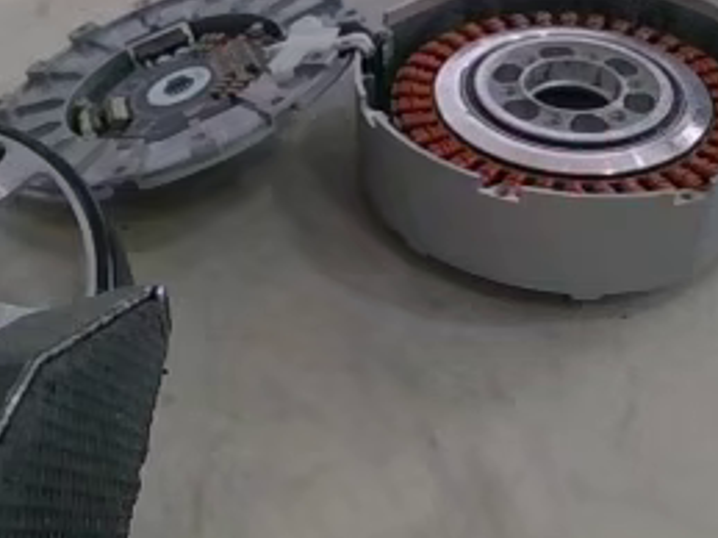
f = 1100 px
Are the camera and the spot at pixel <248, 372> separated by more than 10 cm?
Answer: Yes
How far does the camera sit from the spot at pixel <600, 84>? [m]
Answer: The distance from the camera to the spot at pixel <600, 84> is 0.242 m.
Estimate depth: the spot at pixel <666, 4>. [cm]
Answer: Relative to the camera, the spot at pixel <666, 4> sits at a depth of 25.5 cm.
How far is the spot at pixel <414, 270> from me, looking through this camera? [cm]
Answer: From the lens, the spot at pixel <414, 270> is about 22.9 cm away.
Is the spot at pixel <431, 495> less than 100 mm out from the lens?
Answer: No
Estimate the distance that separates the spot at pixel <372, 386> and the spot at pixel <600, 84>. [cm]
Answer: From the spot at pixel <372, 386> to the spot at pixel <600, 84> it is 8.9 cm.
